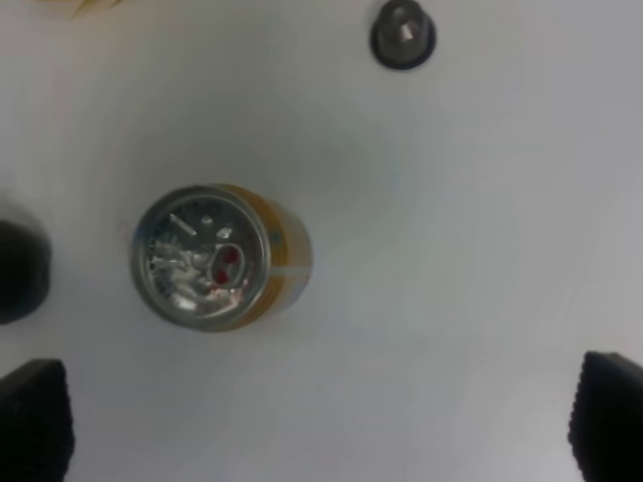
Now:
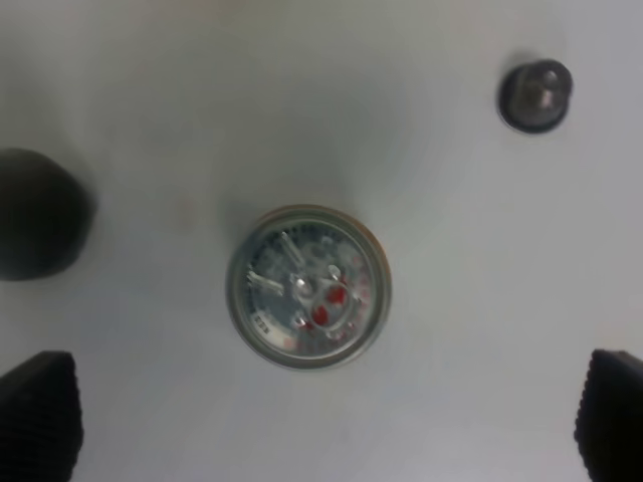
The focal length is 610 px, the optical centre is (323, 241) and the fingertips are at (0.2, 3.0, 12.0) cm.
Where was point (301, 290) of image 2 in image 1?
[199, 259]
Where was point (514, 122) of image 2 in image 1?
[389, 62]
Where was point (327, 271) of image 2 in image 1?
[216, 237]
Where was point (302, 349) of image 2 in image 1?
[212, 310]
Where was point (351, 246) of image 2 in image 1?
[230, 209]
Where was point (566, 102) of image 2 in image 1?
[430, 31]
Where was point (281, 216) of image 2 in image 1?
[167, 200]
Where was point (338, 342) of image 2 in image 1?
[240, 296]
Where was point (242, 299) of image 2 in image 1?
[150, 280]
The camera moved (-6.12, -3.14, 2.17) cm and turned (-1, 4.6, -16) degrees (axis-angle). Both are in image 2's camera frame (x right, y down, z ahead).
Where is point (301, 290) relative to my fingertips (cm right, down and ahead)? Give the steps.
In image 1: (199, 259)
Lens distortion: small
With the camera's turn undone = (199, 259) rotated by (1, -4.6, 16) degrees = (149, 206)
Disparity in x = 149 - 301 = -152 px
Pixels from centre = 149 - 323 = -174 px
Depth = (focal length * move right - pixels from centre * move ahead) / disparity = (610 * (-6.12) - (-174) * 2.17) / (-152) = (-3733.2 - (-377.58)) / (-152) = -3355.62 / (-152) = 22.1 cm
Right of the camera = (x - centre x) * depth / focal length = (301 - 323) * 22.1 / 610 = -0.8 cm
Down from the camera = (y - centre y) * depth / focal length = (290 - 241) * 22.1 / 610 = 1.8 cm
From the fingertips = (right, down, depth) - fingertips = (-0.8, 1.8, 22.1) - (0.2, 3.0, 12.0) = (-1.0, -1.2, 10.1) cm
Would closing now pinch that exact spot? no
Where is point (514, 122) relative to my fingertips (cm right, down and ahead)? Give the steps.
In image 1: (389, 62)
Lens distortion: small
With the camera's turn undone = (389, 62) rotated by (1, -4.6, 16) degrees = (389, 70)
Disparity in x = 389 - 514 = -125 px
Pixels from centre = 389 - 323 = 66 px
Depth = (focal length * move right - pixels from centre * move ahead) / disparity = (610 * (-6.12) - 66 * 2.17) / (-125) = (-3733.2 - 143.22) / (-125) = -3876.42 / (-125) = 31.0 cm
Right of the camera = (x - centre x) * depth / focal length = (514 - 323) * 31.0 / 610 = 9.7 cm
Down from the camera = (y - centre y) * depth / focal length = (122 - 241) * 31.0 / 610 = -6.0 cm
From the fingertips = (right, down, depth) - fingertips = (9.7, -6.0, 31.0) - (0.2, 3.0, 12.0) = (9.5, -9.0, 19.0) cm
Would closing now pinch that exact spot? no
